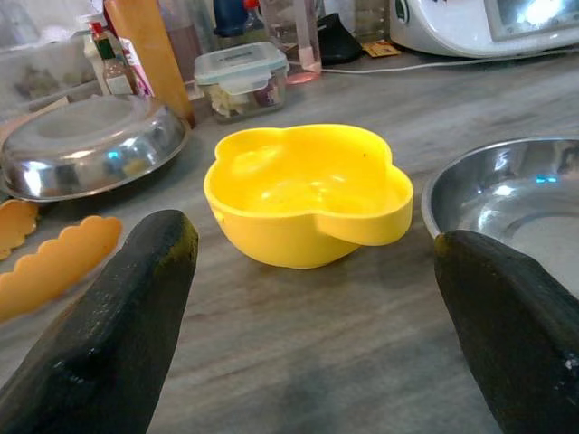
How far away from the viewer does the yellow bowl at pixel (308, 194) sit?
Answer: 25 cm
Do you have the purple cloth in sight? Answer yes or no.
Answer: no
